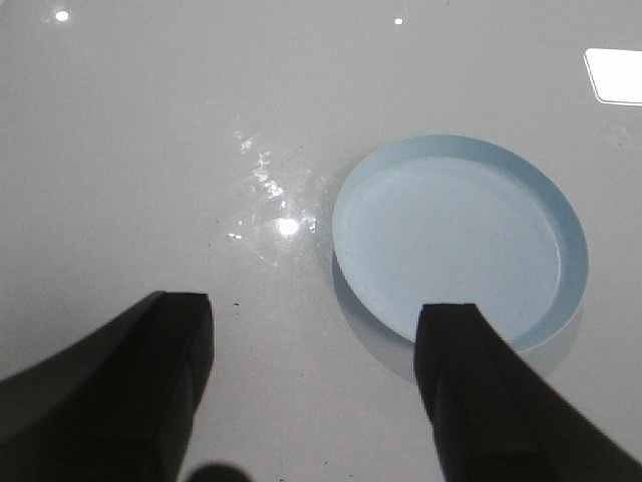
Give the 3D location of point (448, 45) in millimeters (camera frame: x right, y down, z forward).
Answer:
(127, -172, 493)

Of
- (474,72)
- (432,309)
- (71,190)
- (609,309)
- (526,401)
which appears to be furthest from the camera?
(474,72)

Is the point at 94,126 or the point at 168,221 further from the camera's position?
the point at 94,126

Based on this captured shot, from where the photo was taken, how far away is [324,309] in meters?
0.347

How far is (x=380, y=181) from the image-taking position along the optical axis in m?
0.407

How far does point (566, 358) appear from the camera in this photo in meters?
0.335

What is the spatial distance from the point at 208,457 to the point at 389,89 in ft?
1.105

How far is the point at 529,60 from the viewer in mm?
484

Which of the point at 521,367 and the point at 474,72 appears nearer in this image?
the point at 521,367

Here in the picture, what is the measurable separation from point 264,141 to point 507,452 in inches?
14.80

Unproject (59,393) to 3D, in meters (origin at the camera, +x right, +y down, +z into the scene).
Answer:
(-0.039, 0.026, 0.073)

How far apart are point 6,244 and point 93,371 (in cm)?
35.0

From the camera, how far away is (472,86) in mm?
466

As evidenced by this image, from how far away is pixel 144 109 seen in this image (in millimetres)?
439

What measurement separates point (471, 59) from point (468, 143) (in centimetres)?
11.8

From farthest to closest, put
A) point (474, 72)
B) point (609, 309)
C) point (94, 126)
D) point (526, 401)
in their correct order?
point (474, 72) → point (94, 126) → point (609, 309) → point (526, 401)

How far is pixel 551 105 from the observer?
455 mm

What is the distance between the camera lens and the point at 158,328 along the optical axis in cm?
9.9

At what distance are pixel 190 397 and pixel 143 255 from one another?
29.1 cm

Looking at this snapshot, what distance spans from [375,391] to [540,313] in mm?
132

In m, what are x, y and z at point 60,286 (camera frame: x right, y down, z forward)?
(-0.185, 0.048, 0.351)

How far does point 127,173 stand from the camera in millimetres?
404

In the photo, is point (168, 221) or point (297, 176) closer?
point (168, 221)
